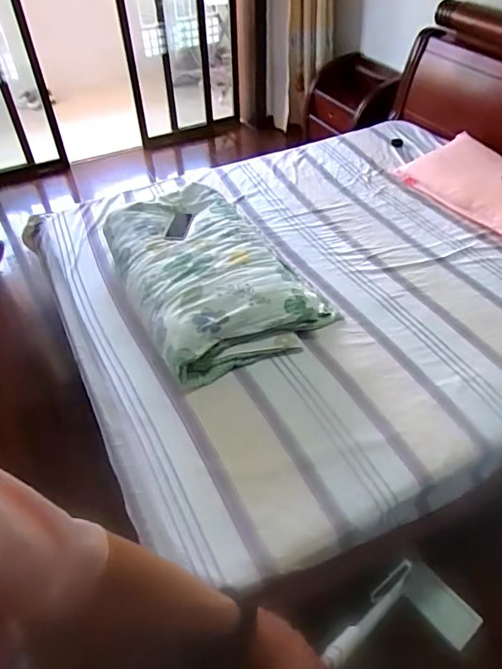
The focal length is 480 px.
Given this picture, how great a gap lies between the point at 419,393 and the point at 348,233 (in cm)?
75.9

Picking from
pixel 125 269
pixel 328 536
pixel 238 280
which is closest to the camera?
pixel 328 536

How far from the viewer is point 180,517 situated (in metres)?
1.211

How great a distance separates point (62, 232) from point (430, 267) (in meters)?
1.480

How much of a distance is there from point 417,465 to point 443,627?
1.415ft

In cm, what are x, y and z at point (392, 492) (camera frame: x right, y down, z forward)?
(34.7, 38.8, 119.0)

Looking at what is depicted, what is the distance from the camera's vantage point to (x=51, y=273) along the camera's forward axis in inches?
76.92

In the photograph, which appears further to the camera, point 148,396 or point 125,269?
point 125,269

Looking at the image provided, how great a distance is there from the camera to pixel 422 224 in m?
1.890

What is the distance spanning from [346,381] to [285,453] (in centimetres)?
28.6

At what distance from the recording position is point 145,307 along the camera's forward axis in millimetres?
1499

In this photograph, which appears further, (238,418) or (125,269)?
(125,269)

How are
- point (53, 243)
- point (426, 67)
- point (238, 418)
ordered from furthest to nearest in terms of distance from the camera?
point (426, 67) → point (53, 243) → point (238, 418)

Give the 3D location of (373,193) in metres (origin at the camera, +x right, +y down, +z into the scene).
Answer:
(0.519, -0.598, 2.051)

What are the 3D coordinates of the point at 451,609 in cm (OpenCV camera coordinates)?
(53.4, 73.2, 128.8)

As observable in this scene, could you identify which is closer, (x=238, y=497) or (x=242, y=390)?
(x=238, y=497)

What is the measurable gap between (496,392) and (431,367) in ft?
0.607

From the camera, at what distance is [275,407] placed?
4.438ft

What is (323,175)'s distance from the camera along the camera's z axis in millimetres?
2186

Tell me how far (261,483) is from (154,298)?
62.6cm

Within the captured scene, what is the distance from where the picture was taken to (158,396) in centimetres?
139.9

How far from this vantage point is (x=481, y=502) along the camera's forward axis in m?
2.180

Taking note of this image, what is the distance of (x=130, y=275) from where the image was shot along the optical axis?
1588 millimetres
